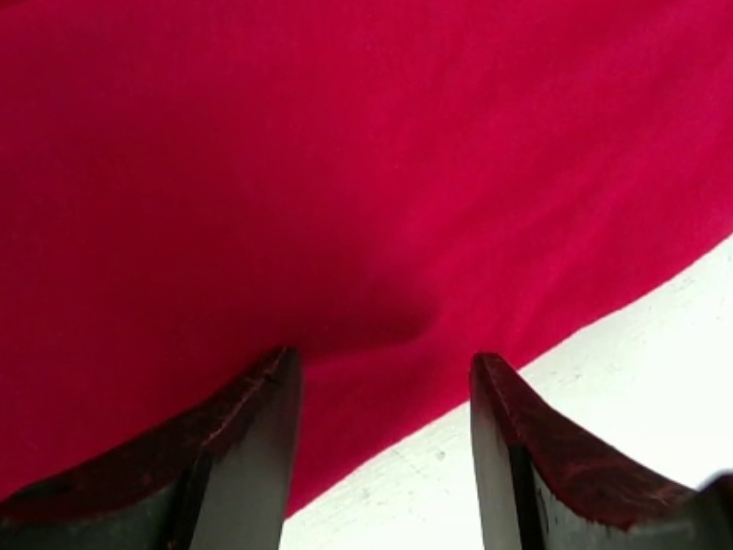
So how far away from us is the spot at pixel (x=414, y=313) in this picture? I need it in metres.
Roughly 0.160 m from the viewpoint.
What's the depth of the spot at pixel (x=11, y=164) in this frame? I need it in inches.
Maybe 4.3 in.
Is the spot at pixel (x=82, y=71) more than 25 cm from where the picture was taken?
no
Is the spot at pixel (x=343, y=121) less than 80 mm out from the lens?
no
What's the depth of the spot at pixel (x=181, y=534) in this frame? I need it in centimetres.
The depth is 8.0 cm.
